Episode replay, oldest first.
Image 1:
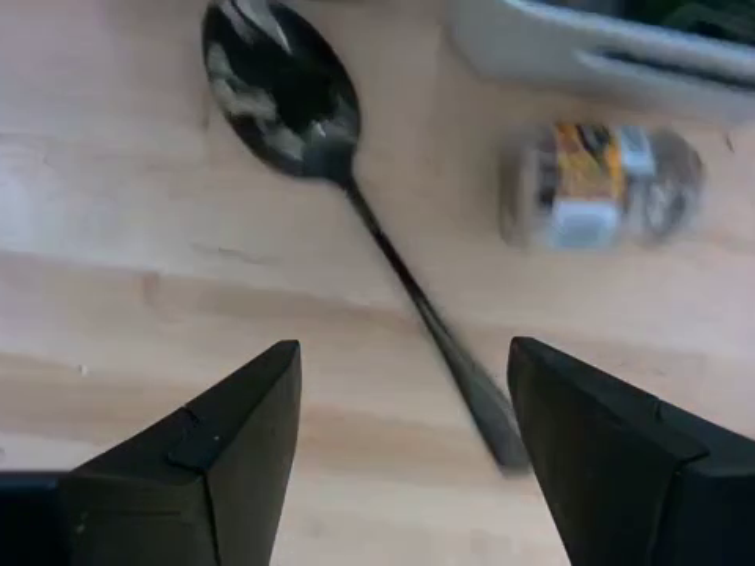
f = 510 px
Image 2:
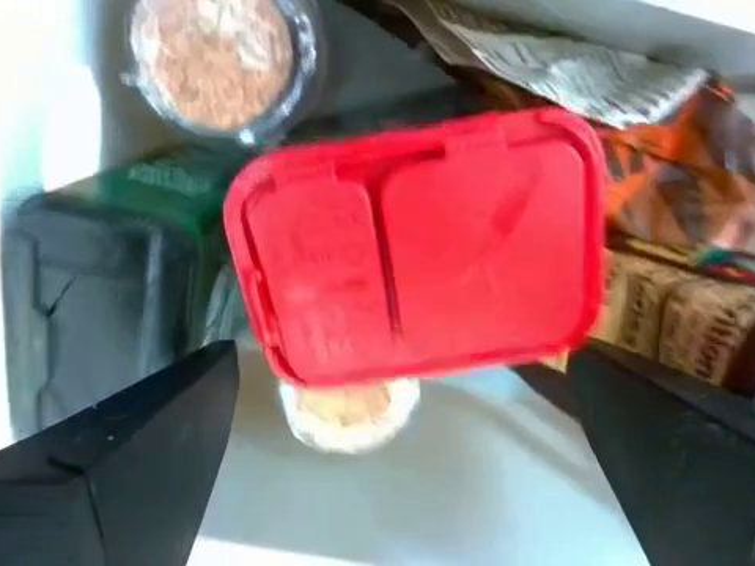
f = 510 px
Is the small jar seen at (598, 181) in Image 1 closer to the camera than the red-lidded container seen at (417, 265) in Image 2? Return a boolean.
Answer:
false
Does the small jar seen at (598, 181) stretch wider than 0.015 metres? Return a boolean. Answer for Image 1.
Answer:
true
